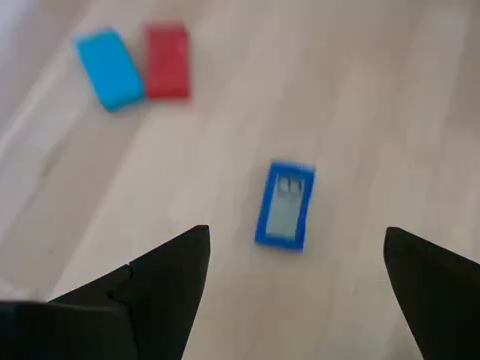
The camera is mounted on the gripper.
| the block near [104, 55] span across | 1.4 inches |
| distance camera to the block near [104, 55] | 10.1 inches |
